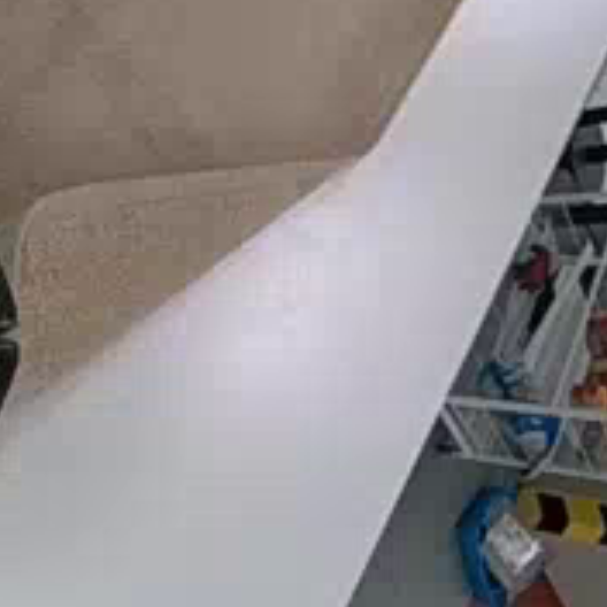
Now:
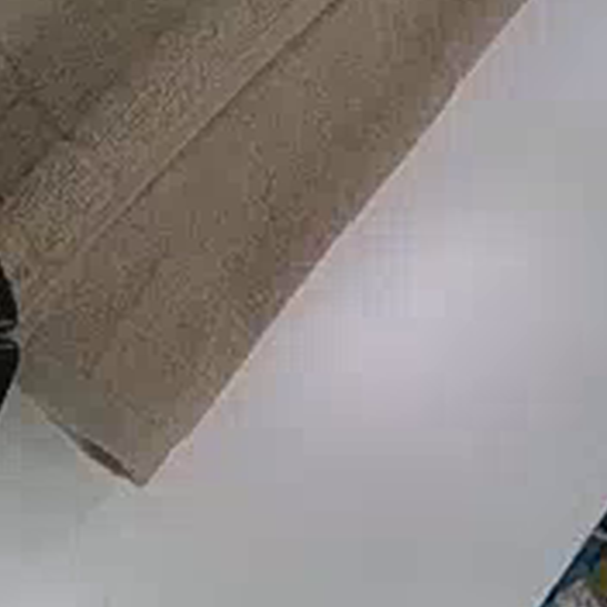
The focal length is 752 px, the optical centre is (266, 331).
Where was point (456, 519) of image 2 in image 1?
[281, 384]
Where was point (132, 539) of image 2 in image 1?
out of view
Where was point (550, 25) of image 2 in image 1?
out of view
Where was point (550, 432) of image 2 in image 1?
[371, 285]
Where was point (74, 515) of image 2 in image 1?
out of view
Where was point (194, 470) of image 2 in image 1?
out of view
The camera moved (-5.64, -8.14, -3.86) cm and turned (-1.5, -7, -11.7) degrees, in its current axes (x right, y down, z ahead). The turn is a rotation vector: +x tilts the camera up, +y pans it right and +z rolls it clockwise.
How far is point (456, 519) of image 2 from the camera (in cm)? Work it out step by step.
Same point in image 1: (281, 384)
Lens distortion: small
With the camera's turn undone = (281, 384) rotated by (1.5, 7, 11.7) degrees = (364, 376)
Disparity in y = 376 - 519 = -143 px
Pixels from centre = 376 - 331 = 45 px
Depth = (focal length × move down - pixels from centre × move ahead) / disparity = (752 × (-8.14) - 45 × (-3.86)) / (-143) = (-6121.28 - (-173.7)) / (-143) = -5947.58 / (-143) = 41.6 cm
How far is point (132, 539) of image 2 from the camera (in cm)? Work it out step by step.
Same point in image 1: out of view, so can't triangulate
Depth by eye ≈ 28.8 cm
